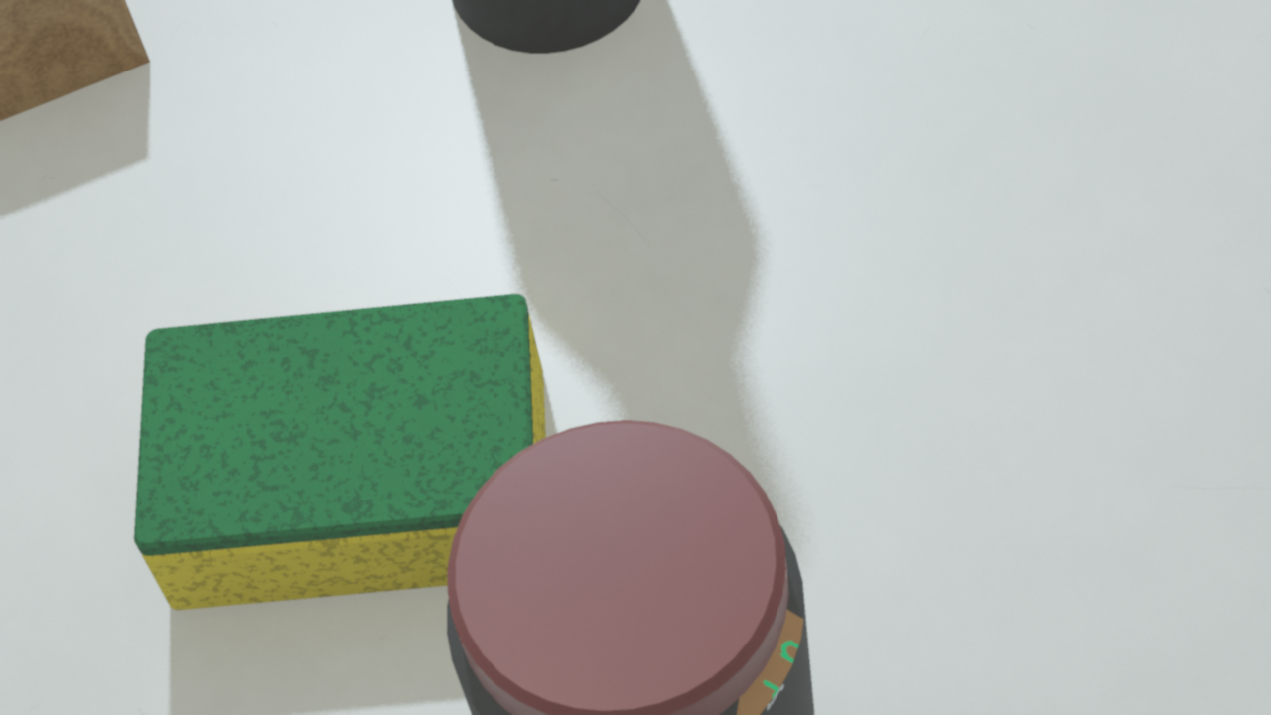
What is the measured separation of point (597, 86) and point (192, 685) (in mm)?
208

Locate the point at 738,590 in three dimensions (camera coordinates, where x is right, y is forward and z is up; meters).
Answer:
(0.020, 0.516, -0.046)

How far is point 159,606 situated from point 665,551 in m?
0.196

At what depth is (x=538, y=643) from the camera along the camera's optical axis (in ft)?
1.686

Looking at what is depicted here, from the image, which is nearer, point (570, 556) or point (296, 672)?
point (570, 556)

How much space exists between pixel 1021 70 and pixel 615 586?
27.2cm

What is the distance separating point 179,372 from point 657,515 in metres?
0.183

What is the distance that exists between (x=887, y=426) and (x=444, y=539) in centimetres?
12.1

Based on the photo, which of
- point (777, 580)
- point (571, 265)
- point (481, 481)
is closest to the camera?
point (777, 580)

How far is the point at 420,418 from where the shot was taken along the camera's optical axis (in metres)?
0.647

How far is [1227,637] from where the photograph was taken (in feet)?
2.083

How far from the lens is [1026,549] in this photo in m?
0.653

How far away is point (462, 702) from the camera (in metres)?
0.645

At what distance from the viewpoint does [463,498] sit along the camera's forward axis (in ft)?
2.079

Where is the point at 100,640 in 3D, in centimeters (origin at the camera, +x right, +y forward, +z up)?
(-13.6, 66.4, -7.2)

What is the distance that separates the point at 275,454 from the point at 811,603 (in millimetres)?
138

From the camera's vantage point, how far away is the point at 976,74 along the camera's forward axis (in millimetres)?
733

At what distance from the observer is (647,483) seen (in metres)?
0.530

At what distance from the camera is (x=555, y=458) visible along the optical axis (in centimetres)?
53.6

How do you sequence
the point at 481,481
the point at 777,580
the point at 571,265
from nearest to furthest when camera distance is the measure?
the point at 777,580 < the point at 481,481 < the point at 571,265

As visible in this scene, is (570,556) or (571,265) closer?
(570,556)

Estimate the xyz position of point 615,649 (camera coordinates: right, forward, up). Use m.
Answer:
(-0.004, 0.511, -0.057)

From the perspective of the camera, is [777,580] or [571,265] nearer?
[777,580]
